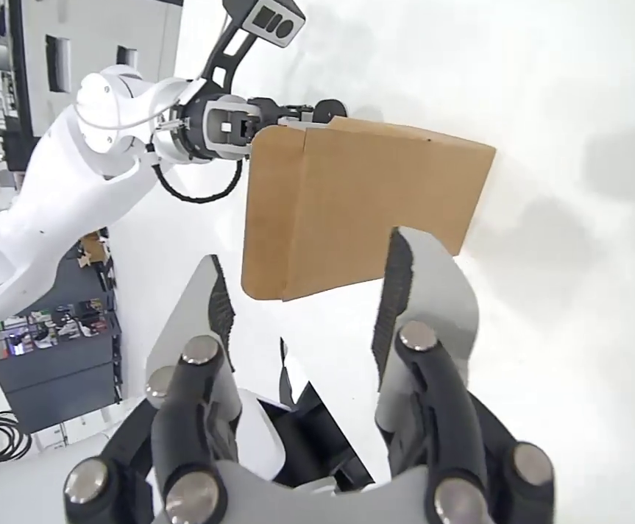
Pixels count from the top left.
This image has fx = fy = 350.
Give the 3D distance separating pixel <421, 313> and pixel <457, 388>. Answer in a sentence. From pixel <421, 313> to pixel <457, 388> it is 0.9 inches.
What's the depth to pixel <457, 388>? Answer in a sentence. The depth of pixel <457, 388> is 2.9 inches.
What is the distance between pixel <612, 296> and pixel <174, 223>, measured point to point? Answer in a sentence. Pixel <174, 223> lies at a distance from pixel <612, 296> of about 104.1 inches.
